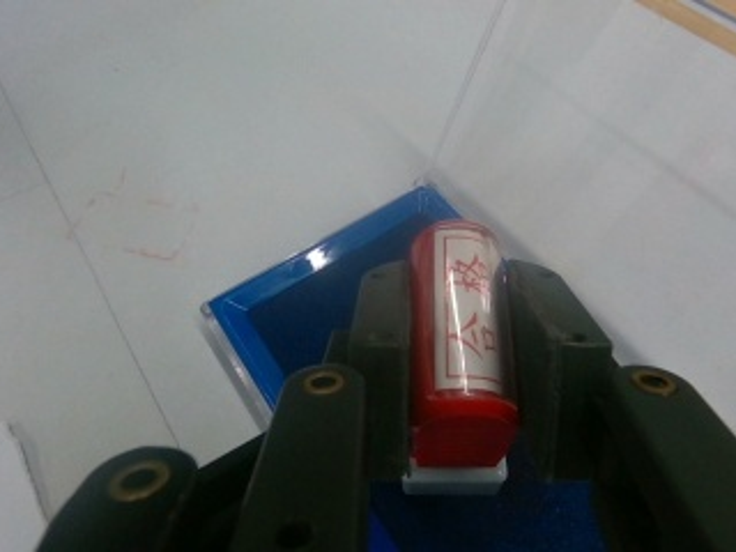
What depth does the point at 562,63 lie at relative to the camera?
23.5cm

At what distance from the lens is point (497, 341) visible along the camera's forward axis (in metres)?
0.088

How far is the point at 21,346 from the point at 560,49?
25.6 cm

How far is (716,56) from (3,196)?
32.4 centimetres

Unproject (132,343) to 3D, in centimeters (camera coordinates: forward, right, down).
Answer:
(16.5, -7.4, 2.2)

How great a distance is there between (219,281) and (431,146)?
0.100m

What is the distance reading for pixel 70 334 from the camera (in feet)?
0.552

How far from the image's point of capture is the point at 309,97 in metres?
0.227

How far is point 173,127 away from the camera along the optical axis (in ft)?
0.720

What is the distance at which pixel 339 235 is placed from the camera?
0.163 m

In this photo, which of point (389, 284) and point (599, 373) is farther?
point (389, 284)

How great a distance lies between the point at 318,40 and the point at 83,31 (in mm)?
117

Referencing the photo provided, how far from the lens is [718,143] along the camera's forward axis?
0.659 feet

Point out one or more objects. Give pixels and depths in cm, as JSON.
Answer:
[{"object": "red stamp", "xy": [458, 346], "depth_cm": 8.6}]

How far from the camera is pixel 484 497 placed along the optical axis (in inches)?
4.69

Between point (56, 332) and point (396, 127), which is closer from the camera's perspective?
point (56, 332)

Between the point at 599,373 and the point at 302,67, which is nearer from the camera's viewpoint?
the point at 599,373

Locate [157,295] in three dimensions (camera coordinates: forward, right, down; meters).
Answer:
(0.175, -0.070, 0.007)
